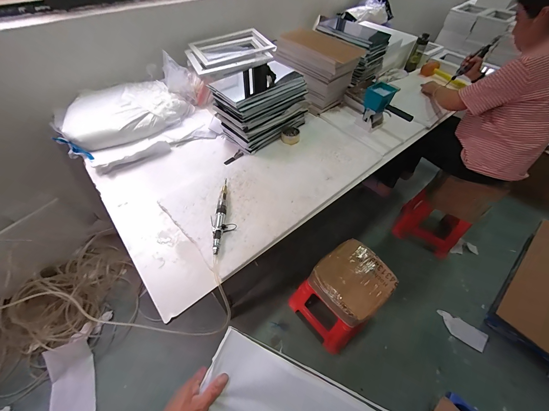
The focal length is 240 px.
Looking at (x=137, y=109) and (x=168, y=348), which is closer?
(x=137, y=109)

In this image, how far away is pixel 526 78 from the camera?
967mm

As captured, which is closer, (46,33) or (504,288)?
(46,33)

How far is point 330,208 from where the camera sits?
71.05 inches

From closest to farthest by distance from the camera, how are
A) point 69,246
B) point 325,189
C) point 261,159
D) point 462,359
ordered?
point 325,189 < point 261,159 < point 462,359 < point 69,246

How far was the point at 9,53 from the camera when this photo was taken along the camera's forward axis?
1.02 meters

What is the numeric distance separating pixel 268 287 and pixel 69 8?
1.69m

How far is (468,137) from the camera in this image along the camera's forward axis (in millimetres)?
1196

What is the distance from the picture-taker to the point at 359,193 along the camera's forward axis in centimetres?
175.9

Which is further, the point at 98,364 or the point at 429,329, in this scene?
the point at 429,329

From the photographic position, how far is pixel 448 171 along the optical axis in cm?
151.4

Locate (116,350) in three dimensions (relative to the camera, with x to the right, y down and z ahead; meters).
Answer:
(-0.872, 0.798, 1.298)

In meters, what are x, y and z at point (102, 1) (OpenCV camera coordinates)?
(-0.792, -0.943, 1.082)

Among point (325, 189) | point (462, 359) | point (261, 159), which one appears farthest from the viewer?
point (462, 359)

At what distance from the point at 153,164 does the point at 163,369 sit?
1.05m

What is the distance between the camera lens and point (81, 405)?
1.17 meters

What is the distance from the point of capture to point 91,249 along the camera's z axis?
1.60 metres

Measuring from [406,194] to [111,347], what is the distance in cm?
235.8

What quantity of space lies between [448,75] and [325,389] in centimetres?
203.1

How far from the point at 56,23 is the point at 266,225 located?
51.41 inches

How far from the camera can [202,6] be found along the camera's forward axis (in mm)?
1326

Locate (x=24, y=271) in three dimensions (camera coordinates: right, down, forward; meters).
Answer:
(-1.420, 0.376, 1.334)

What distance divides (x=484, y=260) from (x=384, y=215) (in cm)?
73.0
